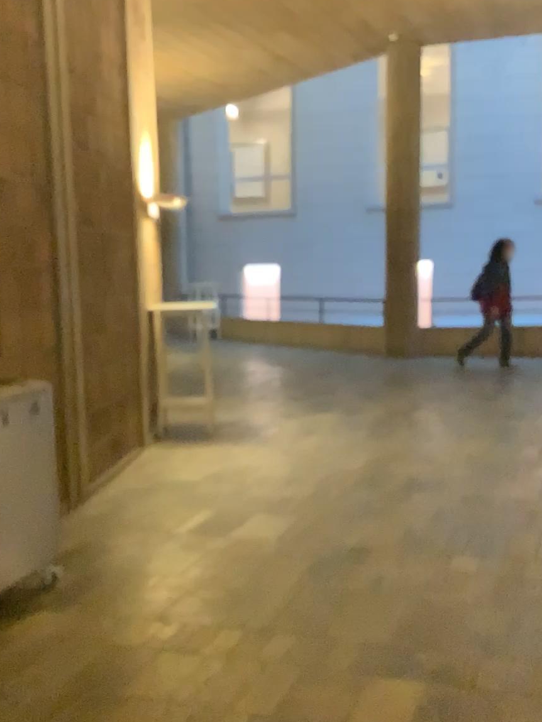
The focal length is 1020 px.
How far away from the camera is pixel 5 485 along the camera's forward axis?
461 cm

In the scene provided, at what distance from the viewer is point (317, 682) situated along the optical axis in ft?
12.1

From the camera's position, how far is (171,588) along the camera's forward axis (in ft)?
15.4

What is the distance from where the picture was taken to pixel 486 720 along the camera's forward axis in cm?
336

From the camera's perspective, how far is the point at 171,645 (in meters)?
4.04
